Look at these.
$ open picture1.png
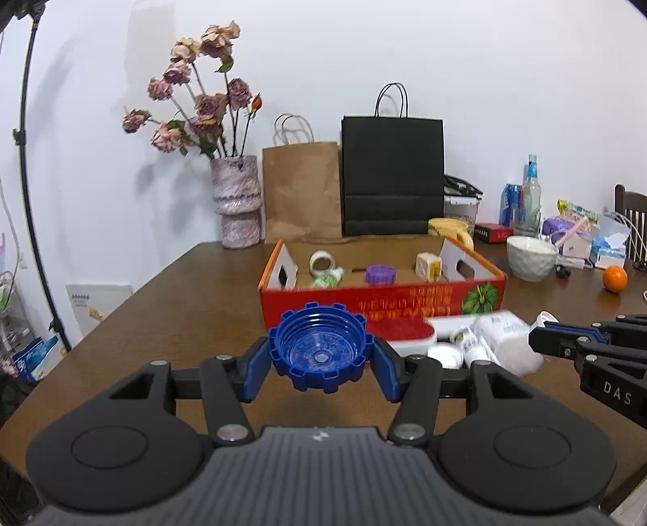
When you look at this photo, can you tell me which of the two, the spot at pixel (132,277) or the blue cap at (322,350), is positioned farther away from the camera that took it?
Depth comparison of the spot at pixel (132,277) and the blue cap at (322,350): the farther is the spot at pixel (132,277).

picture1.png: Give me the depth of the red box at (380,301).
The red box at (380,301) appears at a camera distance of 36.0cm.

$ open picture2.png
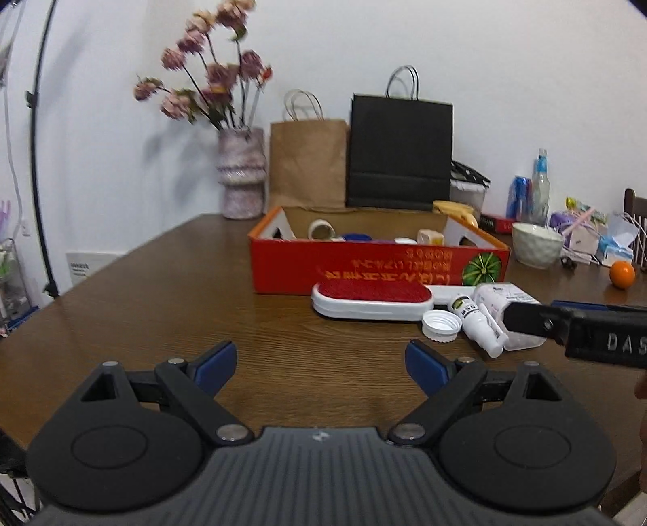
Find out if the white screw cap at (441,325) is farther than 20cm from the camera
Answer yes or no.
yes

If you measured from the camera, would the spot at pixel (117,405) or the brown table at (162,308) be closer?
Between the spot at pixel (117,405) and the brown table at (162,308), the one that comes first in depth is the spot at pixel (117,405).

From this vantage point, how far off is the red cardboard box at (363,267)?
In camera coordinates, the red cardboard box at (363,267) has a depth of 34.5cm.

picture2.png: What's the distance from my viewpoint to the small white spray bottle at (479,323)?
Seen from the camera, the small white spray bottle at (479,323) lies at a depth of 26.1cm.

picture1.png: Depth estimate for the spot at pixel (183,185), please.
The spot at pixel (183,185) lies at roughly 83.7cm from the camera.

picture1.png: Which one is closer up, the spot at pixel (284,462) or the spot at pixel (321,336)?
Looking at the spot at pixel (284,462) and the spot at pixel (321,336), the camera sits closer to the spot at pixel (284,462).

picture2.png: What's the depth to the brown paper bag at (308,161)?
The brown paper bag at (308,161) lies at roughly 74.1cm from the camera.

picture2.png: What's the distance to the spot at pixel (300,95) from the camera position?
The estimated depth of the spot at pixel (300,95) from the camera is 73.3cm.

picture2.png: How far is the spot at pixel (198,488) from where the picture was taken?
The spot at pixel (198,488) has a depth from the camera of 4.0cm.

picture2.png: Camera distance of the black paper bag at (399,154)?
The distance between the camera and the black paper bag at (399,154) comes out to 67.2cm.

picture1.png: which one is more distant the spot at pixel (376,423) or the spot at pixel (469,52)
Of the spot at pixel (376,423) and the spot at pixel (469,52), the camera is farther from the spot at pixel (469,52).

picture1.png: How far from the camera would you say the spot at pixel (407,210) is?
In camera coordinates, the spot at pixel (407,210) has a depth of 72.1cm.

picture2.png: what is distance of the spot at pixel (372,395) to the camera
The estimated depth of the spot at pixel (372,395) from the camera is 21.0cm.

